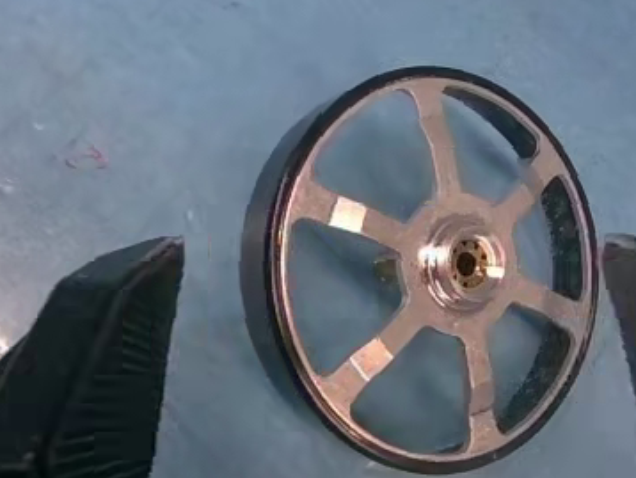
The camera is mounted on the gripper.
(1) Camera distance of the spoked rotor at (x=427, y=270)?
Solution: The depth is 0.153 metres.
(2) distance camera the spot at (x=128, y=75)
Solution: The depth is 0.162 metres.
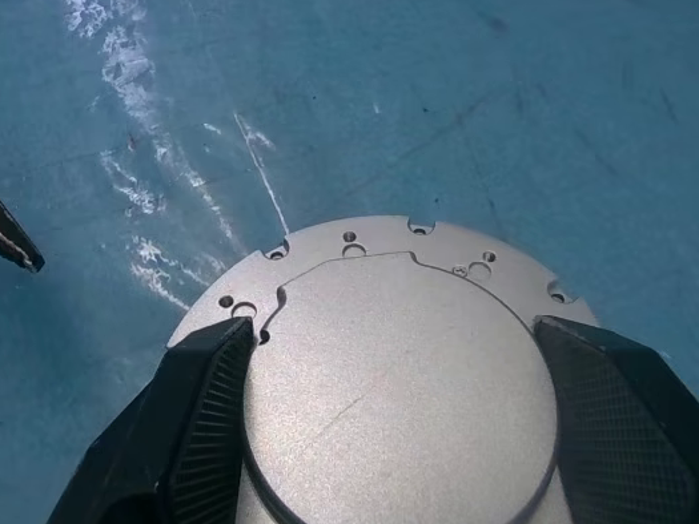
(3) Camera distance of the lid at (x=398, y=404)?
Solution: The depth is 0.090 metres.
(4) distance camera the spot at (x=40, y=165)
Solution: The depth is 0.160 metres.
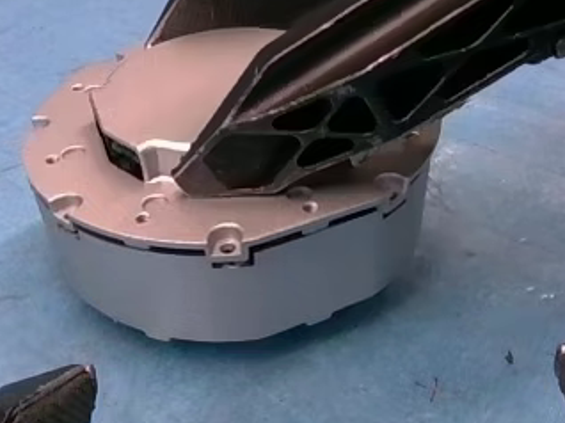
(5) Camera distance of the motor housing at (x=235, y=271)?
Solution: The depth is 0.127 metres.
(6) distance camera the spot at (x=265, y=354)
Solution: The depth is 0.148 metres.
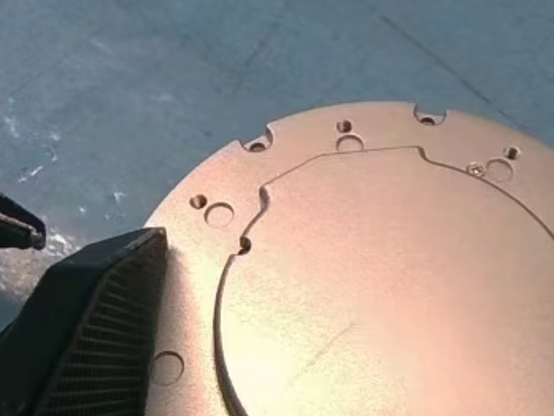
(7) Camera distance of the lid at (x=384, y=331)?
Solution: The depth is 0.089 metres.
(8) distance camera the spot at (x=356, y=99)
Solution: The depth is 0.180 metres.
